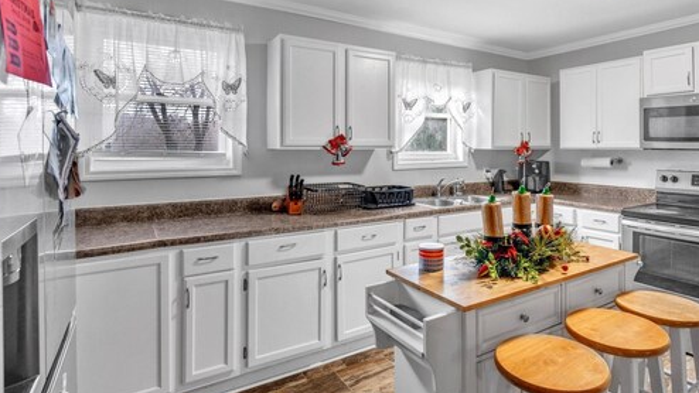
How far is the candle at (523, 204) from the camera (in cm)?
190.6
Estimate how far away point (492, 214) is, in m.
1.839
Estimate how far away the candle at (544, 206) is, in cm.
203.5
